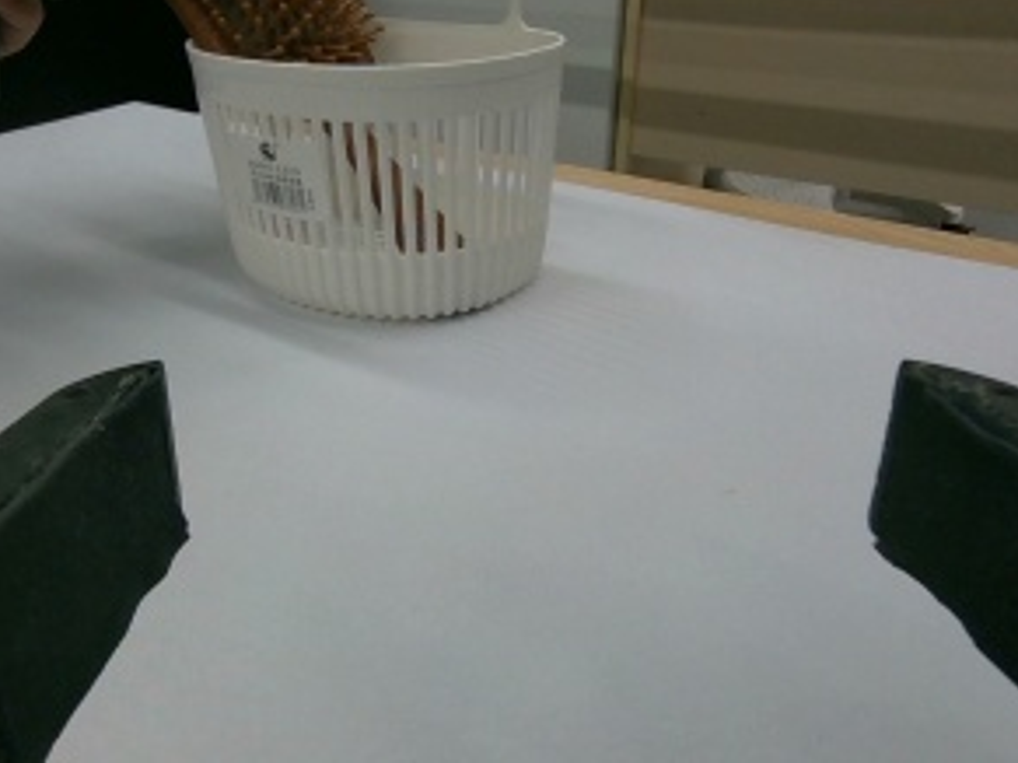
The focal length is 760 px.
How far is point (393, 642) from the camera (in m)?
0.177
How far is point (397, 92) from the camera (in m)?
0.259
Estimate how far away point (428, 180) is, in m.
0.280
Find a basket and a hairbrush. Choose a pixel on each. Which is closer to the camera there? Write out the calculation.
Basket: pixel (383, 159), depth ≈ 27.3 cm
Hairbrush: pixel (264, 1), depth ≈ 31.2 cm
Comparison: 27.3 < 31.2
Closer to the camera: basket
